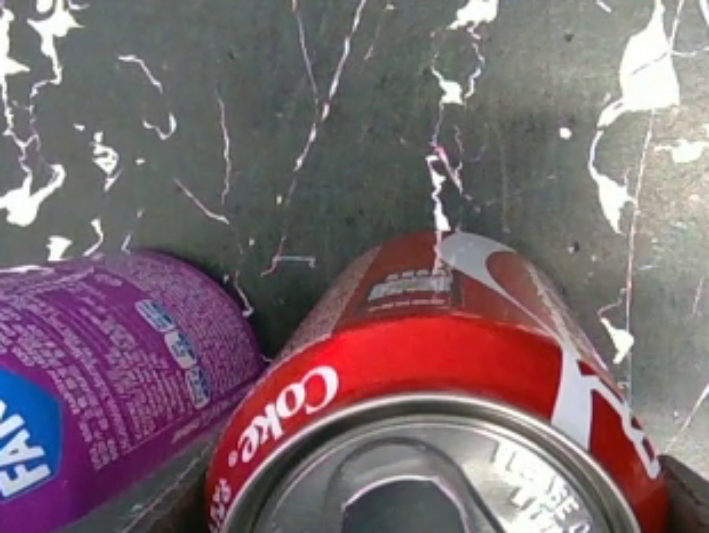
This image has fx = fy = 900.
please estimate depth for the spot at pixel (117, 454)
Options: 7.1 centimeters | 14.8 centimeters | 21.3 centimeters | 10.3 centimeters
14.8 centimeters
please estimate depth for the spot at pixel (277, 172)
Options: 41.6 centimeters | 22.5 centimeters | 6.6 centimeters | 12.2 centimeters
22.5 centimeters
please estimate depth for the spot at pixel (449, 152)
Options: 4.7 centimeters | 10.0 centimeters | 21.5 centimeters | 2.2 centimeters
21.5 centimeters
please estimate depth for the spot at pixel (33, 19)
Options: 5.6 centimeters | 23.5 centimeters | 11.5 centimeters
23.5 centimeters
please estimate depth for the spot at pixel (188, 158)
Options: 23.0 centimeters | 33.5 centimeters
23.0 centimeters
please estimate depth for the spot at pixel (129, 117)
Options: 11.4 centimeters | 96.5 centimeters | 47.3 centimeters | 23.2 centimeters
23.2 centimeters
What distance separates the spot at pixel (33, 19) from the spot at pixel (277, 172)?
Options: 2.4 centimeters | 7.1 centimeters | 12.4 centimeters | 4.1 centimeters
7.1 centimeters
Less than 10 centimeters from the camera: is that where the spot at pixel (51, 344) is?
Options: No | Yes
No
